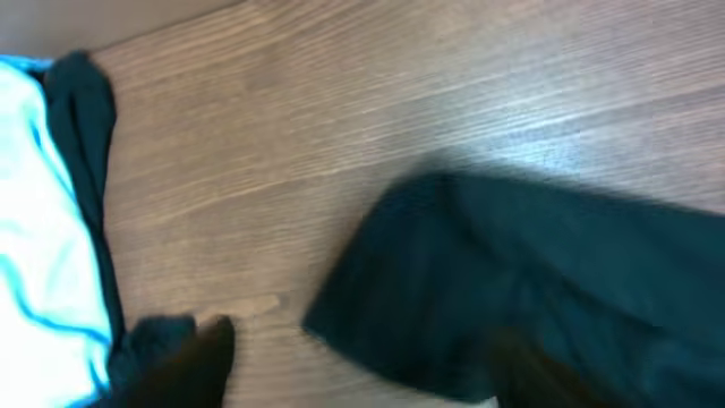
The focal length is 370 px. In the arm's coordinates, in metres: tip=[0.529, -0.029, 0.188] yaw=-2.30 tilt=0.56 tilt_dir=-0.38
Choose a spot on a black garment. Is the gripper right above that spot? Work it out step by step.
Black garment: pixel (484, 255)
Spot straight below the gripper: (414, 265)
Gap right in the picture ≈ 0.051 m
Gap up in the picture ≈ 0.008 m
Picture right, in the arm's axes = (cos(yaw), sin(yaw)) = (cos(-2.30), sin(-2.30)) = (-0.666, -0.746)
Picture up, in the arm's axes = (-sin(yaw), cos(yaw)) = (0.746, -0.666)
Move = gap right × picture right + gap up × picture up = 0.051 × (-0.666, -0.746) + 0.008 × (0.746, -0.666) = (-0.028, -0.043) m
Target = tip + move = (0.529, -0.029) + (-0.028, -0.043) = (0.501, -0.072) m
Distance to move = √((-0.028)² + (-0.043)²) = 0.051 m
Lined up (within 0.02 m)? 0.051 ≥ 0.02, so no
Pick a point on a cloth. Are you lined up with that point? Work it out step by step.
Cloth: pixel (57, 340)
Spot straight below the gripper: (414, 265)
Gap right in the picture ≈ -0.293 m
Gap up in the picture ≈ -0.068 m
Picture right, in the arm's axes = (cos(yaw), sin(yaw)) = (cos(-2.30), sin(-2.30)) = (-0.666, -0.746)
Picture up, in the arm's axes = (-sin(yaw), cos(yaw)) = (0.746, -0.666)
Move = gap right × picture right + gap up × picture up = -0.293 × (-0.666, -0.746) + (-0.068) × (0.746, -0.666) = (0.144, 0.264) m
Target = tip + move = (0.529, -0.029) + (0.144, 0.264) = (0.673, 0.235) m
Distance to move = √(0.144² + 0.264²) = 0.301 m
Lined up (within 0.02 m)? 0.301 ≥ 0.02, so no
